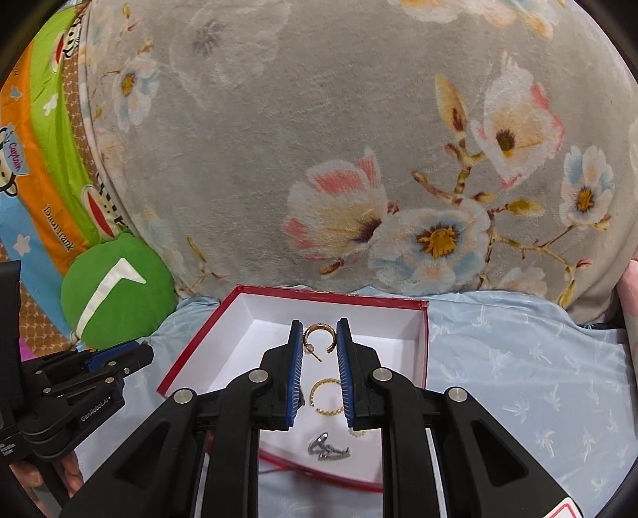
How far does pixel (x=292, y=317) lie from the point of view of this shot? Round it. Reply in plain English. Seen from the camera, pixel (x=292, y=317) lies at a depth of 43 centimetres.
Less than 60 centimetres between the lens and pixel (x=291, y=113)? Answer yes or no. Yes
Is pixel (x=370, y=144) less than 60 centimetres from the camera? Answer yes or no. Yes
